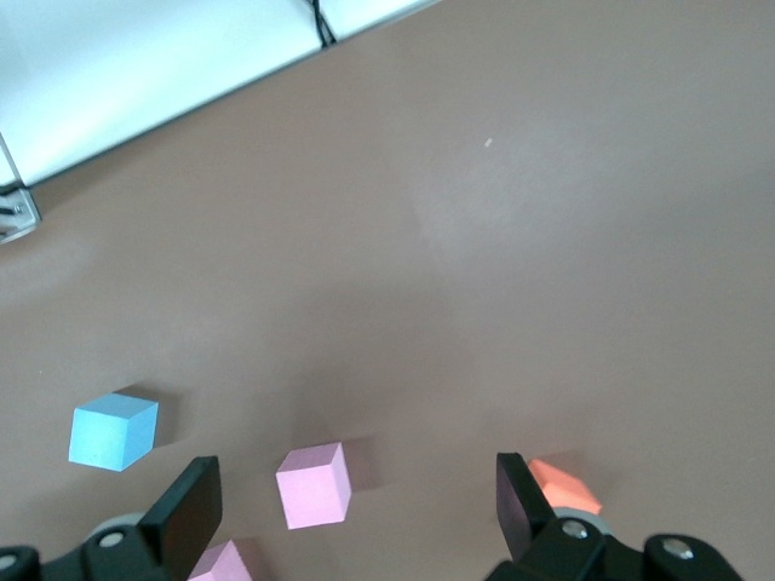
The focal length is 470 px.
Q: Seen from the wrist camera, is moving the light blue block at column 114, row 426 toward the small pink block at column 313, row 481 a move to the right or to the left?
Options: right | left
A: right
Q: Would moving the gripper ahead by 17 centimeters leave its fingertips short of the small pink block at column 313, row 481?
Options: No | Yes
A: Yes
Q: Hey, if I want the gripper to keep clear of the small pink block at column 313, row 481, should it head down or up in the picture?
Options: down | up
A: up
